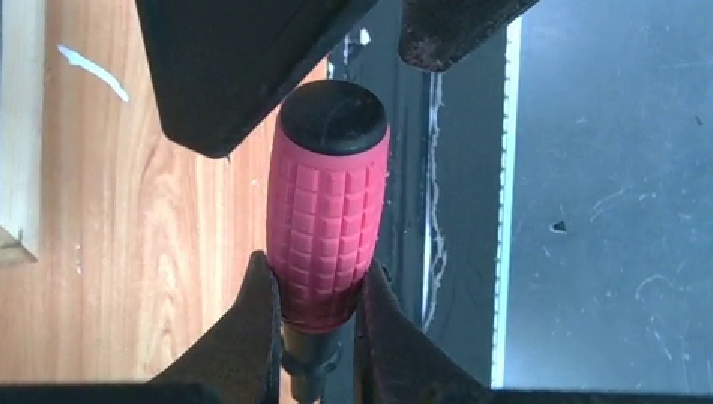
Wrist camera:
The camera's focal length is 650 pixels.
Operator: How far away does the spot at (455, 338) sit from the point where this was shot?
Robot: Looks like 38.1 cm.
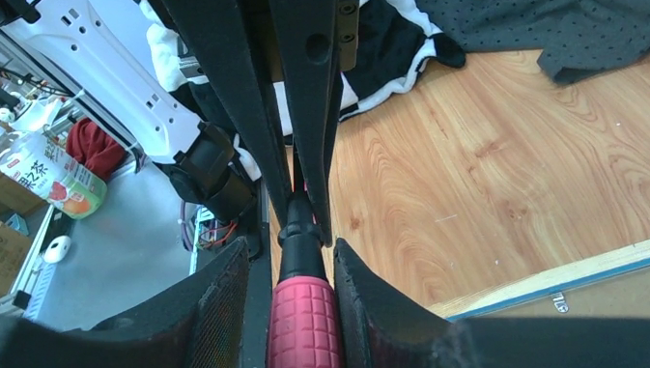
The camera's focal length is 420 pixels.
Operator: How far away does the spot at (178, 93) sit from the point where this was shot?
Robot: Looks like 62.2 cm.
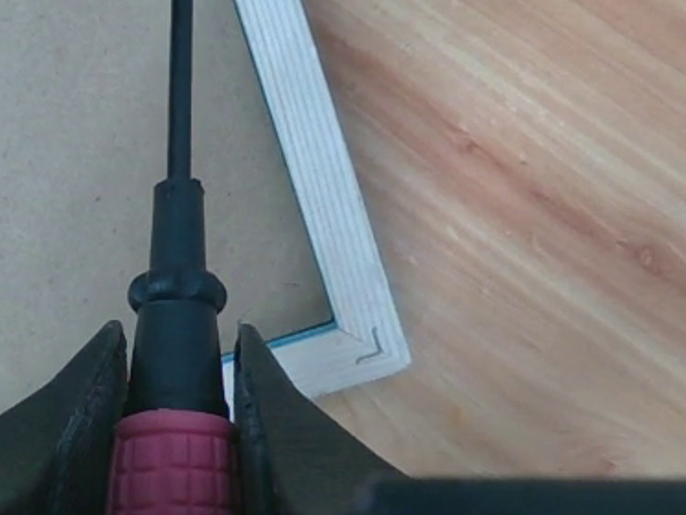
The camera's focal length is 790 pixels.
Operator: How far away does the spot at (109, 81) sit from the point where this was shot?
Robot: Looks like 19.8 cm.
